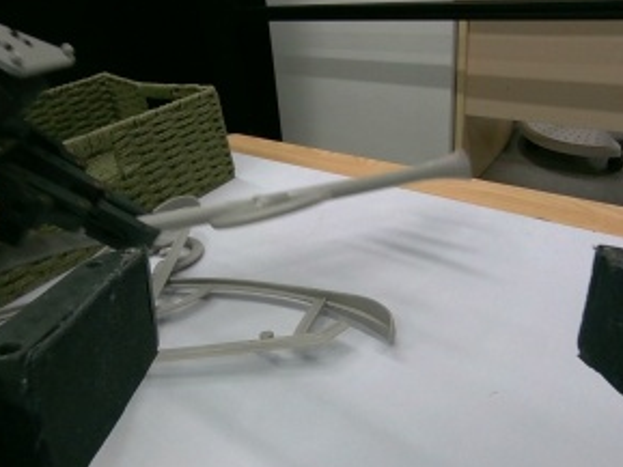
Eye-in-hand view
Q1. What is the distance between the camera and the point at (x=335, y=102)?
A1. 1.743m

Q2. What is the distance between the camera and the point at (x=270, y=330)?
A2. 0.370m

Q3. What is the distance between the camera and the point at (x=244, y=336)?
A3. 0.369m

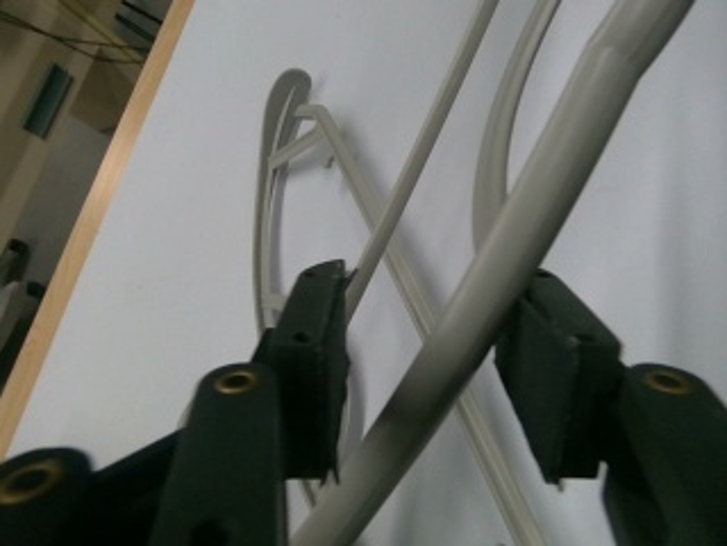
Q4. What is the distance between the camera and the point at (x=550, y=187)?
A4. 0.086m

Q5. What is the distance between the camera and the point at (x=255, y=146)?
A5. 0.381m

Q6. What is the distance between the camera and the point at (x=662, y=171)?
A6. 0.215m

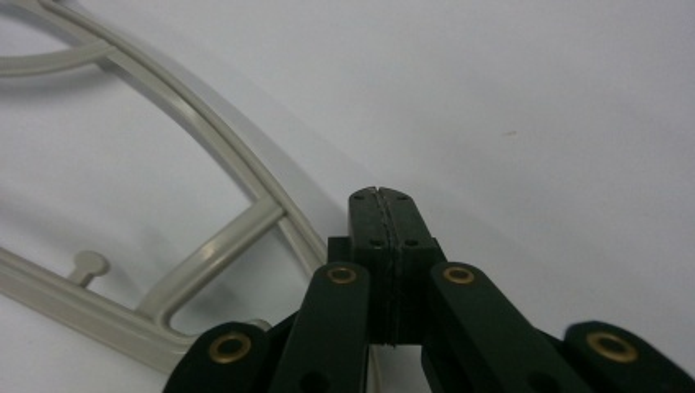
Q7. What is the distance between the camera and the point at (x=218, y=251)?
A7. 0.123m

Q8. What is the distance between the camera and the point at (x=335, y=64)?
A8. 0.154m

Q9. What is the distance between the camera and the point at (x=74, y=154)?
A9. 0.140m

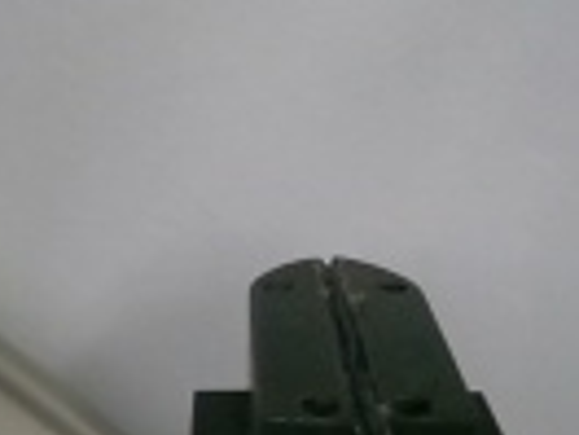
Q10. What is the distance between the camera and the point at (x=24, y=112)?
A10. 0.127m

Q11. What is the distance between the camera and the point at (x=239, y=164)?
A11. 0.126m

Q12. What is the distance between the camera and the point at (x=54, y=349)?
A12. 0.114m

